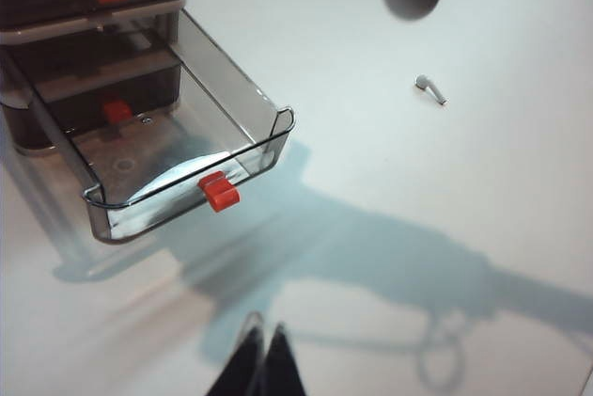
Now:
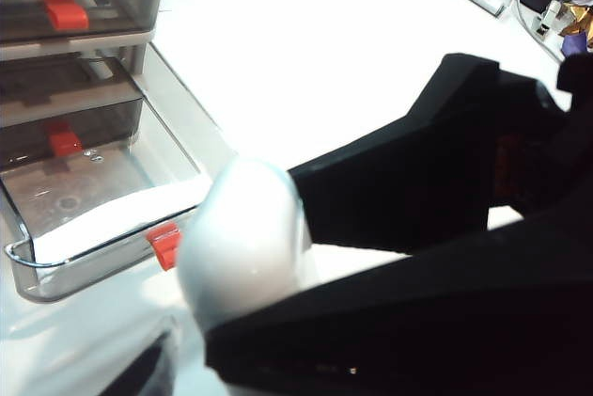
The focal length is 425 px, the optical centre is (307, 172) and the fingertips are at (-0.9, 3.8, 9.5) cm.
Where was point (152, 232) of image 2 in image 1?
[202, 179]
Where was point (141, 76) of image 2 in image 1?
[177, 43]
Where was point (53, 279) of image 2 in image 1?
[121, 222]
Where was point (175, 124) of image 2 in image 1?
[213, 86]
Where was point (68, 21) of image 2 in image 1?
out of view
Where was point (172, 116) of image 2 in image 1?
[209, 78]
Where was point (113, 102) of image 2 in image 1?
[154, 69]
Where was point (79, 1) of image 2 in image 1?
out of view
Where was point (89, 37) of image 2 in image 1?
[129, 8]
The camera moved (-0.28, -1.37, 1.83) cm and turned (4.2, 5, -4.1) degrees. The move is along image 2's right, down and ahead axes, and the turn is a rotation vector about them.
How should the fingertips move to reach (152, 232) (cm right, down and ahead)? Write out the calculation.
Same point in image 1: (202, 179)
Lens distortion: small
With the camera's turn undone = (202, 179) rotated by (-4.2, -5, 4.1) degrees = (160, 202)
Disparity in y = 202 - 232 = -30 px
Pixels from centre = 202 - 172 = 30 px
Depth = (focal length · move down - pixels from centre · move ahead) / disparity = (425 · (-1.37) - 30 · 1.83) / (-30) = (-582.25 - 54.9) / (-30) = -637.15 / (-30) = 21.2 cm
Right of the camera = (x - centre x) · depth / focal length = (152 - 307) · 21.2 / 425 = -7.7 cm
Down from the camera = (y - centre y) · depth / focal length = (232 - 172) · 21.2 / 425 = 3.0 cm
Offset = (right, down, depth) - fingertips = (-7.7, 3.0, 21.2) - (-0.9, 3.8, 9.5) = (-6.8, -0.8, 11.7) cm
Is that point where the fingertips would close? no
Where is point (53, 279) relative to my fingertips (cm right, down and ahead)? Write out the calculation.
Same point in image 1: (121, 222)
Lens distortion: small
With the camera's turn undone = (121, 222) rotated by (-4.2, -5, 4.1) degrees = (68, 241)
Disparity in y = 241 - 279 = -38 px
Pixels from centre = 241 - 172 = 69 px
Depth = (focal length · move down - pixels from centre · move ahead) / disparity = (425 · (-1.37) - 69 · 1.83) / (-38) = (-582.25 - 126.27) / (-38) = -708.52 / (-38) = 18.6 cm
Right of the camera = (x - centre x) · depth / focal length = (53 - 307) · 18.6 / 425 = -11.1 cm
Down from the camera = (y - centre y) · depth / focal length = (279 - 172) · 18.6 / 425 = 4.7 cm
Offset = (right, down, depth) - fingertips = (-11.1, 4.7, 18.6) - (-0.9, 3.8, 9.5) = (-10.2, 0.9, 9.1) cm
Is that point where the fingertips would close? no
